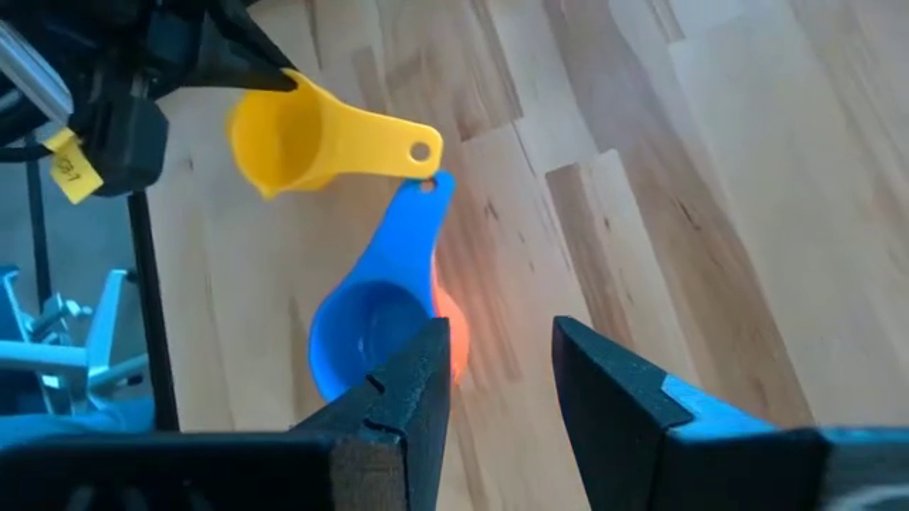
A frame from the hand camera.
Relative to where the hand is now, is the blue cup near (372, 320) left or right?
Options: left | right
left
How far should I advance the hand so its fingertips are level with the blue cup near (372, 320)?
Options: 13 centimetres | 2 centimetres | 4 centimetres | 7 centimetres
13 centimetres
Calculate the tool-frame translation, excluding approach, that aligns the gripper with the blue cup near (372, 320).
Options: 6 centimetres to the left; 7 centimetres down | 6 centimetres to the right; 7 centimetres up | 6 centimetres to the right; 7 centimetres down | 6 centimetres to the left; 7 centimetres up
6 centimetres to the left; 7 centimetres down
